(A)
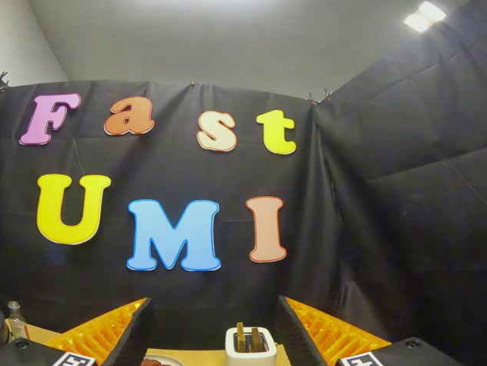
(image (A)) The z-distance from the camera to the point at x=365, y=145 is 100 centimeters.
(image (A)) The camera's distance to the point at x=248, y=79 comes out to 307 centimeters.
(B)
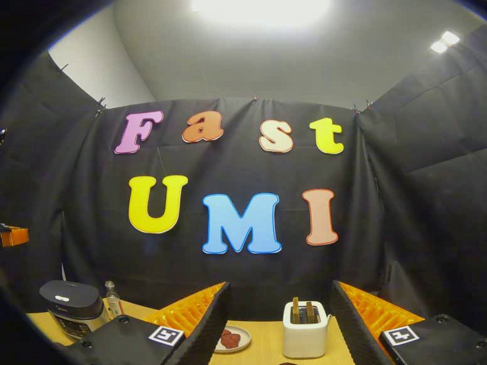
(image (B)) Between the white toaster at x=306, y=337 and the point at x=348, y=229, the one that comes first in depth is the white toaster at x=306, y=337.
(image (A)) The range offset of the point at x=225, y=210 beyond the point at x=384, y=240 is 24 centimeters.
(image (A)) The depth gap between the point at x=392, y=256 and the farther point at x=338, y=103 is 47 centimeters.
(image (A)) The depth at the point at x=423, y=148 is 69 centimeters.
